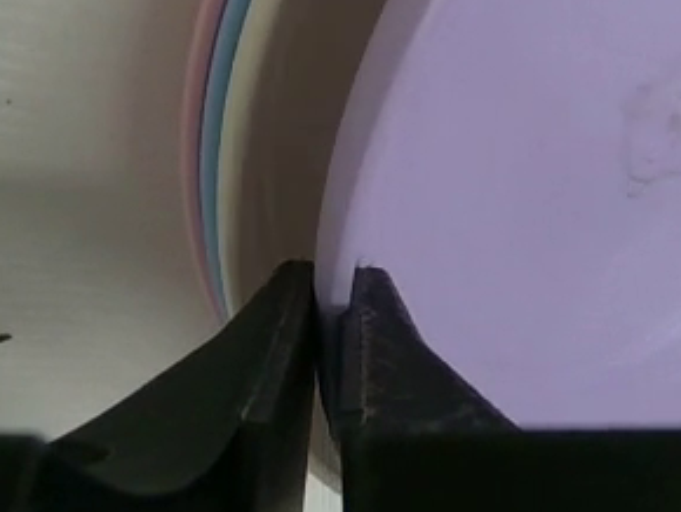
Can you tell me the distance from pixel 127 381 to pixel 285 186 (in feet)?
0.229

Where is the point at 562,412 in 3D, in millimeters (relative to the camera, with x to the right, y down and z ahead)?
(49, 34, 204)

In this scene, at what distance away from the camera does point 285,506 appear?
0.395ft

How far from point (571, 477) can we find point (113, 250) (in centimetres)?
17.5

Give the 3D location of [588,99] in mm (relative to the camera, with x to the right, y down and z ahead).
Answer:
(45, -28, 164)

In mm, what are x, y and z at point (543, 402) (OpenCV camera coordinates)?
(44, 31, 200)

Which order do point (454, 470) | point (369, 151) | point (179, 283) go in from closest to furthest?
point (454, 470) < point (369, 151) < point (179, 283)

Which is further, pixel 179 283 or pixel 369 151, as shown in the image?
pixel 179 283

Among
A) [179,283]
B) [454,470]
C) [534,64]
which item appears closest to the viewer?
[454,470]

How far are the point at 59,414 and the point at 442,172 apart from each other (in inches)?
4.40

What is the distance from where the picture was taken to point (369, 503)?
3.6cm

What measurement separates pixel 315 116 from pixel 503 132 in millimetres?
38

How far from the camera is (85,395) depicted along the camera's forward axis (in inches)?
8.42

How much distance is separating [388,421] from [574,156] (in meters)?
0.099

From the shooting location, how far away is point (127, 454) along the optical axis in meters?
0.075

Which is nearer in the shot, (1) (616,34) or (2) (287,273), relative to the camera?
(2) (287,273)

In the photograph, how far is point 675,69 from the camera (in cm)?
17.1

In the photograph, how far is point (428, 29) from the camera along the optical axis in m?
0.113

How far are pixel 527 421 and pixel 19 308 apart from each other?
0.109 meters

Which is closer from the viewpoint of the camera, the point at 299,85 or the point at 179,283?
the point at 299,85

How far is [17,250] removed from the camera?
0.618 ft

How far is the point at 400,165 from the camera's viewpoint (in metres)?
0.145

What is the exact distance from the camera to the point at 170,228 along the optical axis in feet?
0.667
